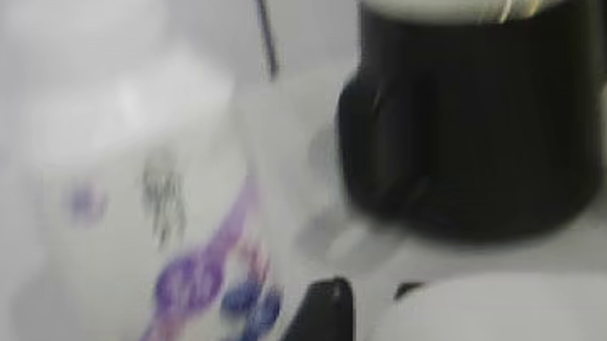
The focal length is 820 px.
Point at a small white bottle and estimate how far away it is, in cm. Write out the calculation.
Position in the image: (131, 152)
Edges: (43, 230), (249, 170)
Size in pixels = sqrt((249 - 43)^2 + (230 - 170)^2) = 215 px
True size ≈ 5.1 cm
Depth = focal length * true size / size in pixels = 820 * 5.1 / 215 = 19.5 cm
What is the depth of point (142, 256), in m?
0.204
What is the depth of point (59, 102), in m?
0.192
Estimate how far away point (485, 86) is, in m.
0.255
